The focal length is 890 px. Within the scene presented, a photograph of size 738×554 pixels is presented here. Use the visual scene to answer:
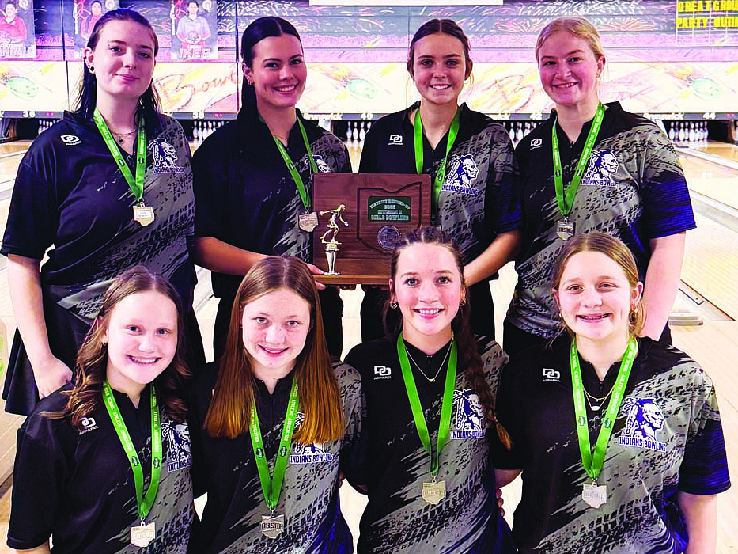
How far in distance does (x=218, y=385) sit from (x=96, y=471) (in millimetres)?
225

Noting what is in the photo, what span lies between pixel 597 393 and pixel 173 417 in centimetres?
67

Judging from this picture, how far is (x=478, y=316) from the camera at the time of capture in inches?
71.3

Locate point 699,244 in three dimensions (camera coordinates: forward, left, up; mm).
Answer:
(4568, -1685, 163)

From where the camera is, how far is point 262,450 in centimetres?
141

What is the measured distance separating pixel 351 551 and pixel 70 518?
0.48 m

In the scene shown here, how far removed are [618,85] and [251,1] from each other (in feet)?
10.0

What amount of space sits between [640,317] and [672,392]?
136 mm

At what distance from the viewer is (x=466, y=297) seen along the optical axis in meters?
1.60

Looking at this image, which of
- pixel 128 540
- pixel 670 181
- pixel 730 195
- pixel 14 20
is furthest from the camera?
pixel 14 20

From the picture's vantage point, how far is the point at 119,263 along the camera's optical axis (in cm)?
158

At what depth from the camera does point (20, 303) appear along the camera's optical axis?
1.56 metres

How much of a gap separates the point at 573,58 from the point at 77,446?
1.11 meters

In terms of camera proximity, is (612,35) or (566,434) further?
(612,35)

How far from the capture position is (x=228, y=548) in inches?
56.0

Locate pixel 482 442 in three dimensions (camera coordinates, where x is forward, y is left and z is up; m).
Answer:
(1.50, -0.19, -0.28)

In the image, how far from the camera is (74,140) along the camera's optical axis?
1568 millimetres

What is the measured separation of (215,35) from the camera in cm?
636

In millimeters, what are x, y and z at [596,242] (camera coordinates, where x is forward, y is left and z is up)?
(1460, -370, 56)

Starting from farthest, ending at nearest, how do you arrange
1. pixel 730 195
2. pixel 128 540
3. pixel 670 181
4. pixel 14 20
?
pixel 14 20, pixel 730 195, pixel 670 181, pixel 128 540

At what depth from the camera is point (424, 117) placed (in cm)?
179

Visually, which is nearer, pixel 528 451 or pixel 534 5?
pixel 528 451

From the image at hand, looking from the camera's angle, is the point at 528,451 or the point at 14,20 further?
the point at 14,20
